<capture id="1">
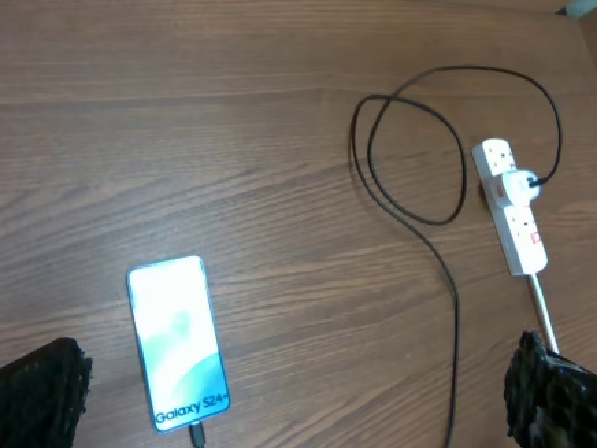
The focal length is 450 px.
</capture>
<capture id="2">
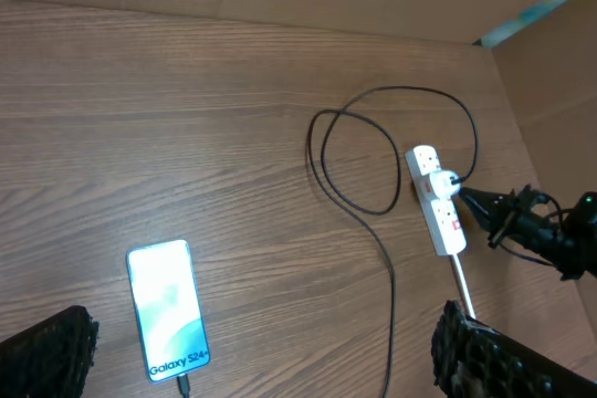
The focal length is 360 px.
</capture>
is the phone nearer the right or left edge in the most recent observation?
left
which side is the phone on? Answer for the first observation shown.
left
